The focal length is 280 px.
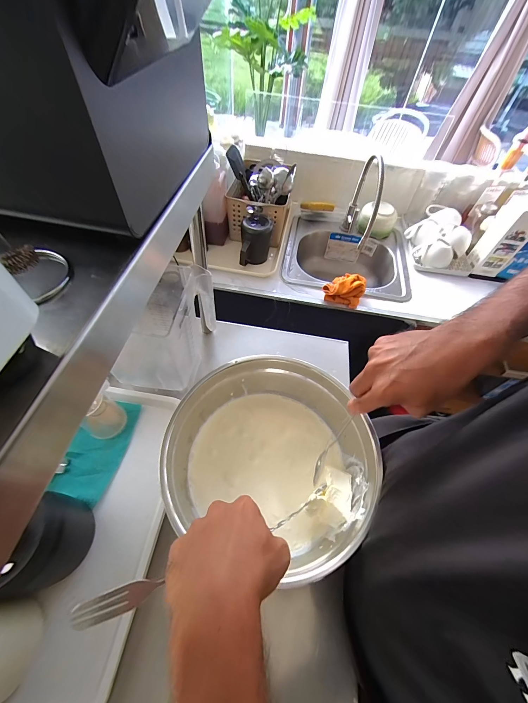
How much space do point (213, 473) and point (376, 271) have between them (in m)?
0.854

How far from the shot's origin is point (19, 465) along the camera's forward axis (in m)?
0.349

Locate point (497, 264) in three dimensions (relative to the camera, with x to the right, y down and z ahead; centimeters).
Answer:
(65.4, -24.5, 79.1)

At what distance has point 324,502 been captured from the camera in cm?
36.8

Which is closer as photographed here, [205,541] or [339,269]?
[205,541]

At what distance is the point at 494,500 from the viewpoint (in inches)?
7.75

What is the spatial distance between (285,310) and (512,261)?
25.19 inches

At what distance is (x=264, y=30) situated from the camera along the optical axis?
4.353ft

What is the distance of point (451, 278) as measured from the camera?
835 millimetres

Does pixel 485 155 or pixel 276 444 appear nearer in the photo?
pixel 276 444

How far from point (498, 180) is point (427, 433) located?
954 mm

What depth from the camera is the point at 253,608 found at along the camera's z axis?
18.1cm

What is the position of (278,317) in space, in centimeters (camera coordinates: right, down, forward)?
(4.2, -9.5, 79.1)

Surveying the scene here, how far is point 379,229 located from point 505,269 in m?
0.363

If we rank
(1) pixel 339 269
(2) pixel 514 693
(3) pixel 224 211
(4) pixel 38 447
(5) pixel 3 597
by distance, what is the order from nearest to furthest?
(2) pixel 514 693 < (5) pixel 3 597 < (4) pixel 38 447 < (3) pixel 224 211 < (1) pixel 339 269

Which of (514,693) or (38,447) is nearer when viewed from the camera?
(514,693)

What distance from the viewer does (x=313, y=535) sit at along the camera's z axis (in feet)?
1.230

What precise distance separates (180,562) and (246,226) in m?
0.717

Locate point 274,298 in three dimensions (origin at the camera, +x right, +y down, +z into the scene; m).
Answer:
(0.027, -0.140, 0.752)

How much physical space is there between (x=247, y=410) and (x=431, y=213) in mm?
861

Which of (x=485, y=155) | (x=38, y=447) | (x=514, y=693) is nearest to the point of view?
(x=514, y=693)

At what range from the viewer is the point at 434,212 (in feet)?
2.887

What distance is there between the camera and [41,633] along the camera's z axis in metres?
0.345
